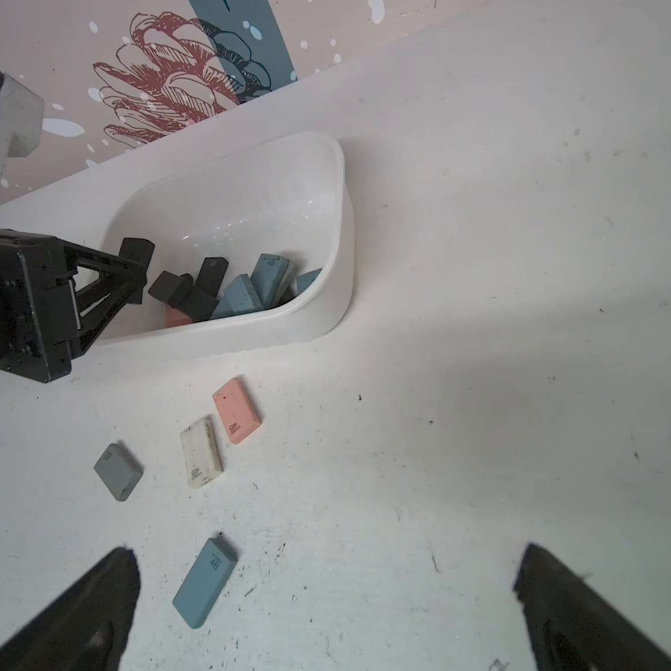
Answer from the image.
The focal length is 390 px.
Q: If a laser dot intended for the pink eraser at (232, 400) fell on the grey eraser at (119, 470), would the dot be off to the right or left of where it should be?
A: left
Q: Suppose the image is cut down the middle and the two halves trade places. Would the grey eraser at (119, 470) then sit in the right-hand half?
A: yes
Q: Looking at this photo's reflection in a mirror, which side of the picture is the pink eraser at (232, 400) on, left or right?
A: right
